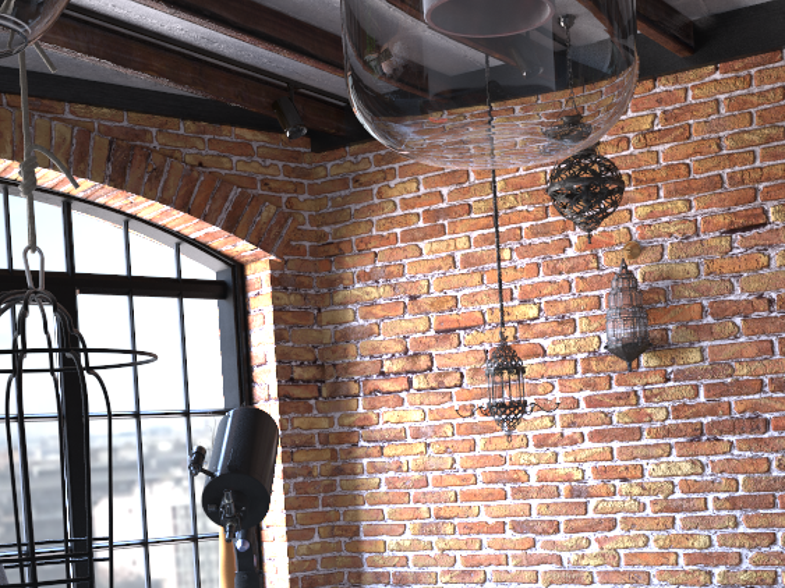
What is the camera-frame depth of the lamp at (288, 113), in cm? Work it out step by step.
Edge pixels: (287, 89), (303, 136)
True span across the view: about 19.1 cm
Apparent span = sqrt((303 - 287)^2 + (136 - 89)^2) = 50 px
Focal length: about 1240 px
Depth = focal length * true span / apparent span = 1240 * 19.1 / 50 = 473.7 cm
